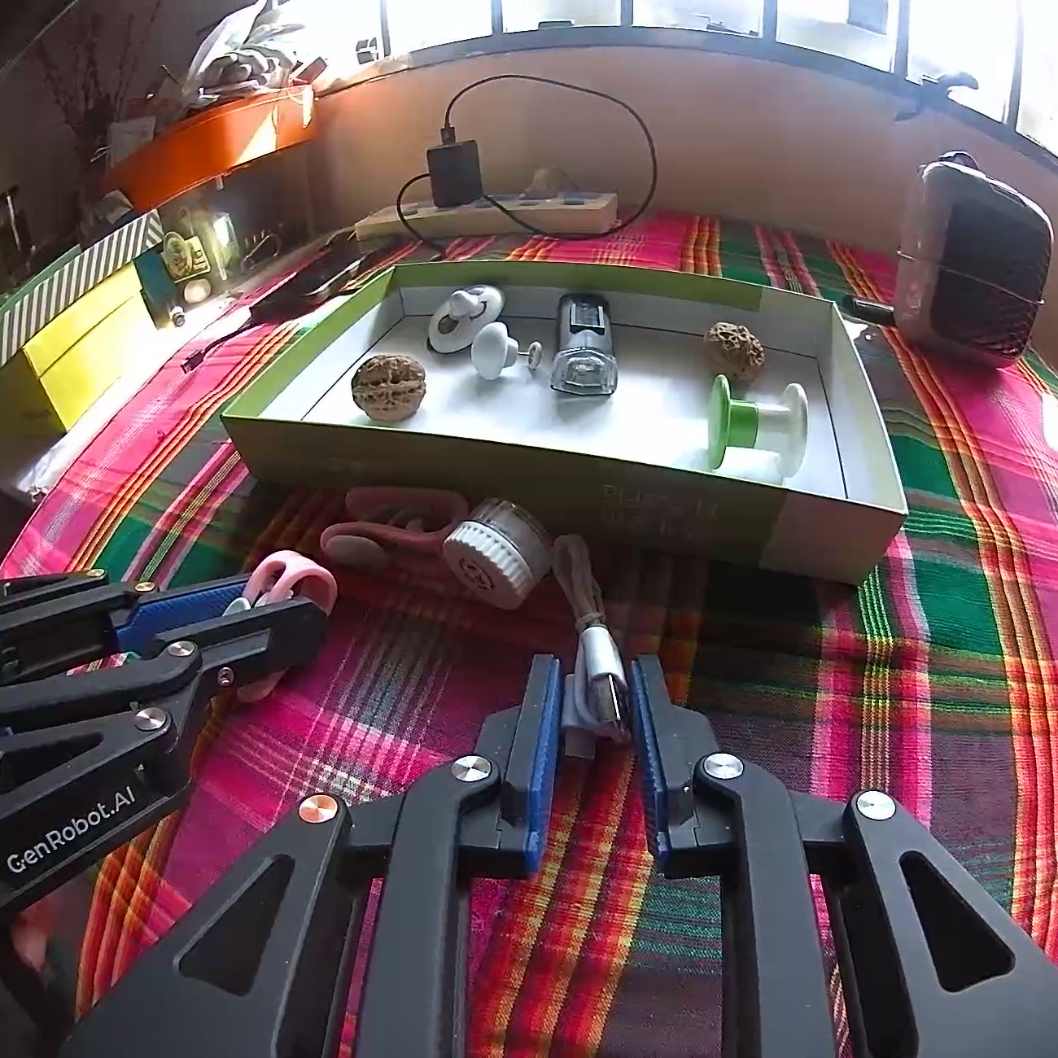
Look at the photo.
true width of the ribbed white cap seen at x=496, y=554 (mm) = 26
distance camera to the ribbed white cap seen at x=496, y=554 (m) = 0.12
